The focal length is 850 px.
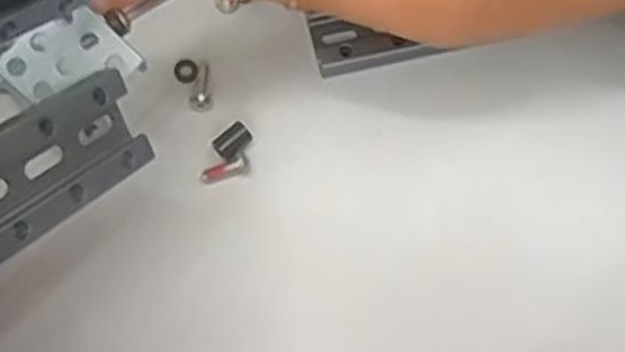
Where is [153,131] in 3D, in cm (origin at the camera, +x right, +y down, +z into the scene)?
(-4.7, -1.3, 24.9)

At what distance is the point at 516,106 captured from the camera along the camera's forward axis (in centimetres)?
25.0

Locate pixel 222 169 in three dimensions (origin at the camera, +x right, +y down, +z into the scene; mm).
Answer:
(-26, -2, 242)

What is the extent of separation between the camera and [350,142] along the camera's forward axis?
248mm

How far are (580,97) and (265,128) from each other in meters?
0.09

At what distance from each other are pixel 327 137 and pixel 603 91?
3.28 inches

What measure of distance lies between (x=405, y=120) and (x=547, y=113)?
1.65 inches

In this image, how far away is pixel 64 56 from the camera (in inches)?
7.89

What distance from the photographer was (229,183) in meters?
0.24

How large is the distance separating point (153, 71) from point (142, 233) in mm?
50

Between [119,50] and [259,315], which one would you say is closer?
[119,50]

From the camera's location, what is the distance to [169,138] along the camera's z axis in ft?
0.81

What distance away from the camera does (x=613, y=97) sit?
25.3 cm

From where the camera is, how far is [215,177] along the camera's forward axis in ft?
0.79

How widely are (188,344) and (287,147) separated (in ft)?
0.21

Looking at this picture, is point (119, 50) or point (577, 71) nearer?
point (119, 50)

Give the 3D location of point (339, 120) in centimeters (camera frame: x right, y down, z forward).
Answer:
(0.8, -1.6, 24.9)

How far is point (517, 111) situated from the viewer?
25.0cm

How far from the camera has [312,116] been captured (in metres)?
0.25
